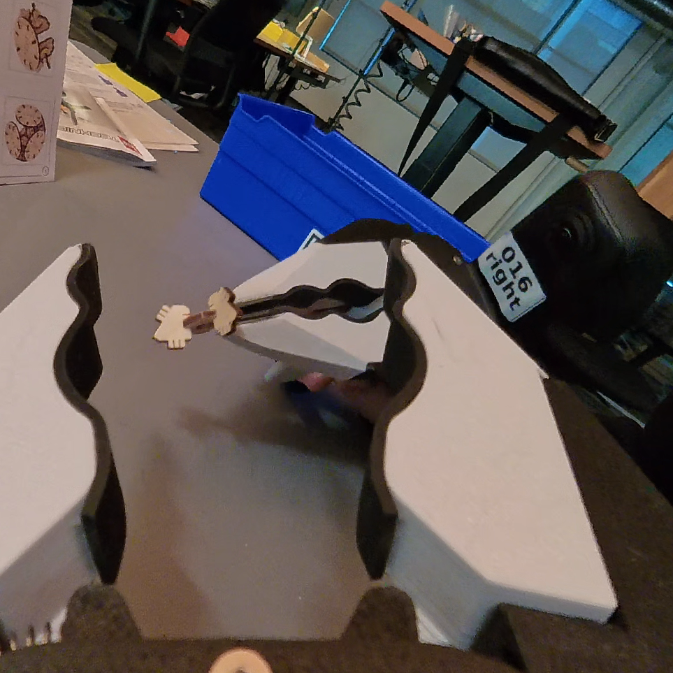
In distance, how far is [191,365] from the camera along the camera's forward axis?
1.024 ft

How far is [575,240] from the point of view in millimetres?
260

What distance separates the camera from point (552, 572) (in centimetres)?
7.0

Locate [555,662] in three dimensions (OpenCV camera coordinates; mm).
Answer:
(21, 32, 62)

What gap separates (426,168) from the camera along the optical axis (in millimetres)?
1791

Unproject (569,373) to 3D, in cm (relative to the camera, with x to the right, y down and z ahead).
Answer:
(45.4, 6.8, 124.3)

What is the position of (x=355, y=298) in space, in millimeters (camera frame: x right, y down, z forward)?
(6, -19, 263)

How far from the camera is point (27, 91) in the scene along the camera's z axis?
12.70 inches

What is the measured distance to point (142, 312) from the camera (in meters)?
0.321

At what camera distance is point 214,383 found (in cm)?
31.4

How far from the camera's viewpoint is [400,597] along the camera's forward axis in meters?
0.064

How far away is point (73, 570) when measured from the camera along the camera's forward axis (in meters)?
0.066
